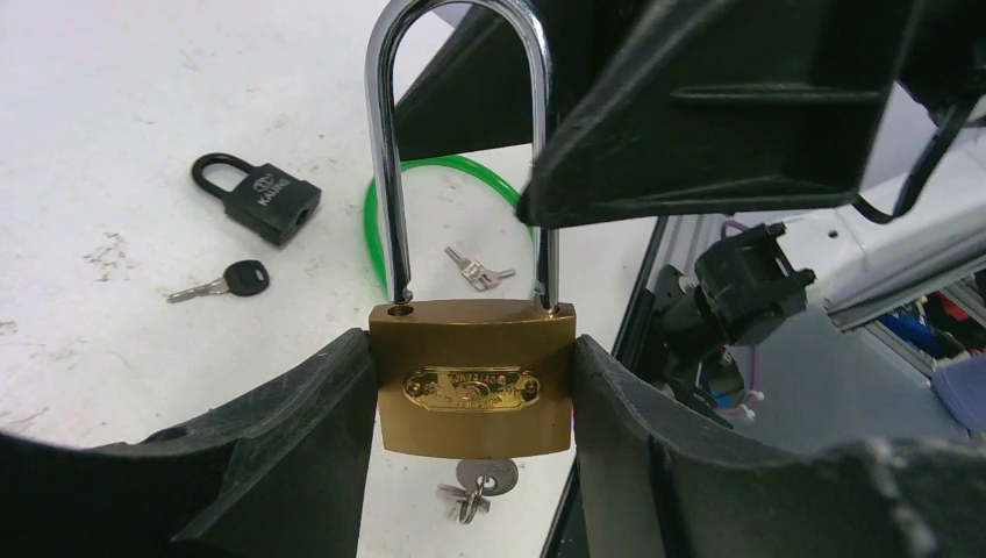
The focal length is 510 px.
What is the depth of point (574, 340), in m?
0.134
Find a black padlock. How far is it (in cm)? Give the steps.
Location: (272, 202)
Opposite edges: (193, 164), (305, 220)
Apparent size = sqrt((305 - 193)^2 + (220 - 164)^2) = 125 px
Real size: about 9.1 cm
Distance = focal length * real size / apparent size = 510 * 9.1 / 125 = 37.1 cm
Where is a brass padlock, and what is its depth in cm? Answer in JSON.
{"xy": [470, 355], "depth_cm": 13.3}
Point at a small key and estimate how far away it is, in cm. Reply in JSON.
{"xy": [244, 279], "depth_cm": 34.9}
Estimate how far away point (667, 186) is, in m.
0.107
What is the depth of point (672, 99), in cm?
9.8
